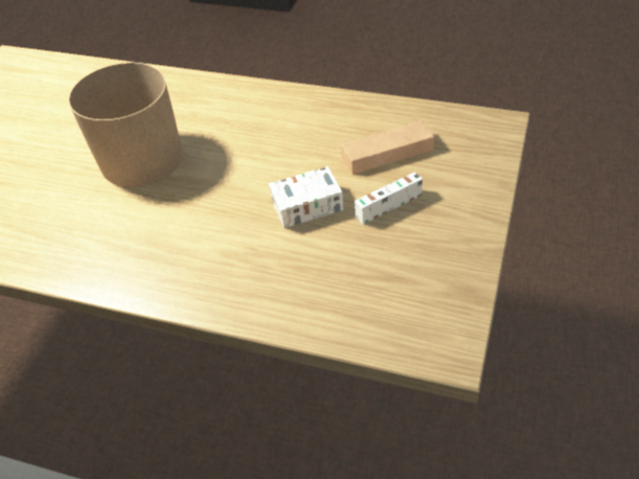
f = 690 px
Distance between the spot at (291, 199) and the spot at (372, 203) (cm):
11.1
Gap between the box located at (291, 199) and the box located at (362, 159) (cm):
3.9
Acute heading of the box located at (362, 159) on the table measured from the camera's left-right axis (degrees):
20
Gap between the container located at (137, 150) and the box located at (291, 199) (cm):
17.1
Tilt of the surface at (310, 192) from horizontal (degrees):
0
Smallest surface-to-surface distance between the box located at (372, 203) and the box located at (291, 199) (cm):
2.2
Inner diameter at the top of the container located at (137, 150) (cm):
13.5
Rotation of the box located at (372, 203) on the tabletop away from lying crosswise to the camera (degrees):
31
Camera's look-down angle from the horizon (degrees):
47
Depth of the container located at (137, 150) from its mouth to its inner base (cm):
12.2
